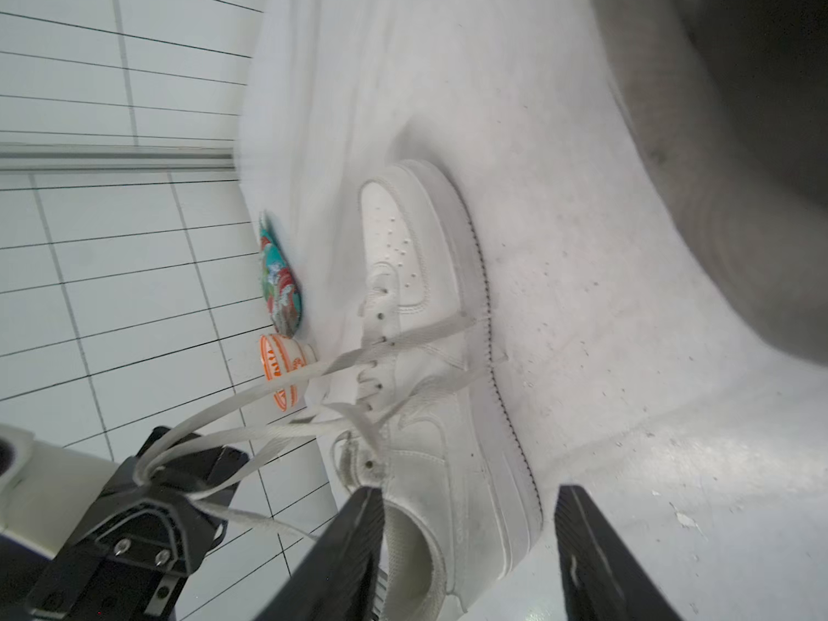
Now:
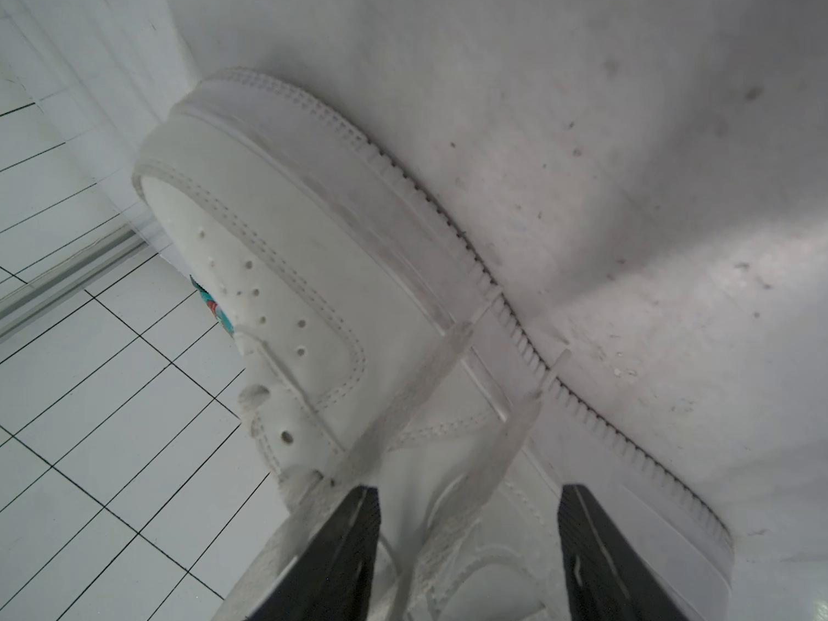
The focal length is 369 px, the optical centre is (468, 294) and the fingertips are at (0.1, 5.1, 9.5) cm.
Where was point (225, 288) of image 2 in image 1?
[390, 244]
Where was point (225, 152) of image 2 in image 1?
[418, 198]
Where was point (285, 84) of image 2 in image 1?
[449, 184]
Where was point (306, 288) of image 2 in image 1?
[423, 265]
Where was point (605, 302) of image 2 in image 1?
[532, 341]
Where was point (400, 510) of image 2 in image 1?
[409, 375]
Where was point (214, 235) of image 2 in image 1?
[398, 223]
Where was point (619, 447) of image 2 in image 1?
[504, 425]
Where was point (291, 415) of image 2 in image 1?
[387, 307]
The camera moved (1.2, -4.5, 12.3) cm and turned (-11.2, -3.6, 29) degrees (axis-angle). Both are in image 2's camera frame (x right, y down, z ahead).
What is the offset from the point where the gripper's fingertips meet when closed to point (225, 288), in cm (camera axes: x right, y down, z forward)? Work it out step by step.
In image 1: (390, 244)
Lens distortion: small
With the camera's turn undone = (390, 244) rotated by (11.2, 3.6, -29) degrees = (378, 212)
Disparity in x = 378 − 225 = 153 px
Pixels from centre = 378 − 468 = -90 px
Depth = (focal length × move right − pixels from centre × move ahead) ÷ disparity = (369 × 1.2 − (-90) × 12.3) ÷ 153 = (442.8 − (-1107)) ÷ 153 = 1549.8 ÷ 153 = 10.1 cm
Right of the camera = (x − centre x) × depth ÷ focal length = (225 − 468) × 10.1 ÷ 369 = -6.7 cm
Down from the camera = (y − centre y) × depth ÷ focal length = (288 − 294) × 10.1 ÷ 369 = -0.2 cm
Offset = (right, down, depth) − fingertips = (-6.7, -0.2, 10.1) − (0.1, 5.1, 9.5) = (-6.8, -5.3, 0.6) cm
Is that point where the fingertips would close? no
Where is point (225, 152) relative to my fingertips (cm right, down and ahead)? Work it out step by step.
In image 1: (418, 198)
Lens distortion: small
With the camera's turn undone = (418, 198) rotated by (11.2, 3.6, -29) degrees = (377, 154)
Disparity in x = 377 − 225 = 152 px
Pixels from centre = 377 − 468 = -91 px
Depth = (focal length × move right − pixels from centre × move ahead) ÷ disparity = (369 × 1.2 − (-91) × 12.3) ÷ 152 = (442.8 − (-1119.3)) ÷ 152 = 1562.1 ÷ 152 = 10.3 cm
Right of the camera ≈ -6.8 cm
Down from the camera ≈ -3.7 cm
Offset = (right, down, depth) − fingertips = (-6.8, -3.7, 10.3) − (0.1, 5.1, 9.5) = (-6.9, -8.8, 0.8) cm
Is that point where the fingertips would close? no
